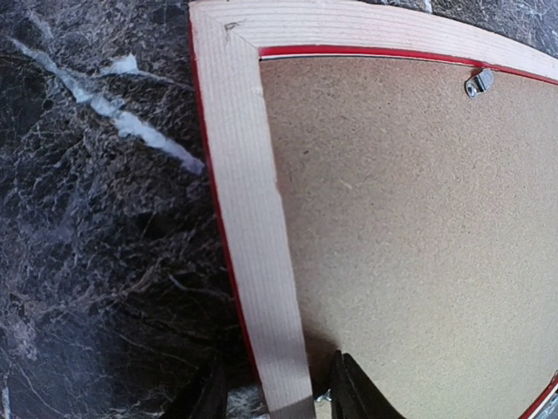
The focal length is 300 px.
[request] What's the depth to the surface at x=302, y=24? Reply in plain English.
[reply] 75 mm, roughly.
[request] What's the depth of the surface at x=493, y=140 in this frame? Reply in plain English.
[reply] Estimated at 107 mm.
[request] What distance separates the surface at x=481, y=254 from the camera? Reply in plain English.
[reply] The surface at x=481, y=254 sits about 113 mm away.
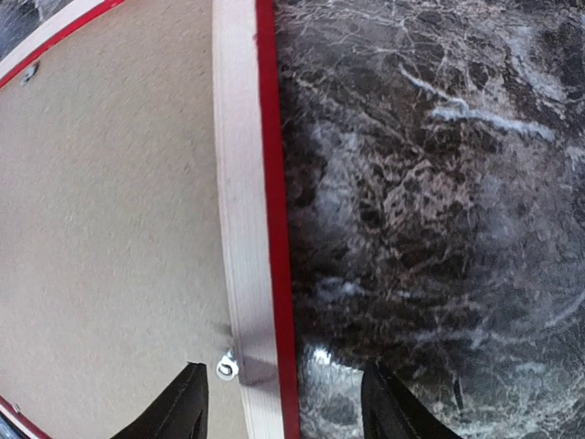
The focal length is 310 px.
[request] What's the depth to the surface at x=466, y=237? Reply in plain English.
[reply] 93 mm, roughly.
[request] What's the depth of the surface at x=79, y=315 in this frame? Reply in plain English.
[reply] Estimated at 148 mm.
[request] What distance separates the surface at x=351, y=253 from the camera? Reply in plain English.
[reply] The surface at x=351, y=253 sits about 105 mm away.
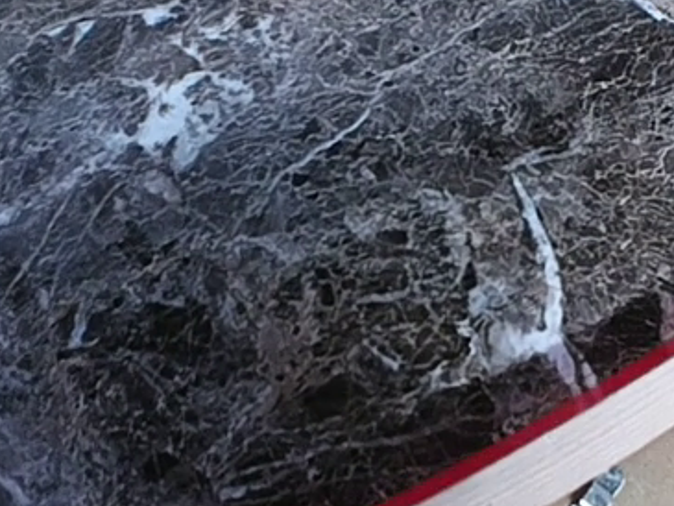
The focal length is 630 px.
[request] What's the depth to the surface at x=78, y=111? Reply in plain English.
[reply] 168 mm, roughly.
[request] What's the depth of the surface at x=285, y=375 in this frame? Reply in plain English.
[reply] Estimated at 157 mm.
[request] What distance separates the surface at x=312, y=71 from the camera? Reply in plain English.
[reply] The surface at x=312, y=71 sits about 173 mm away.
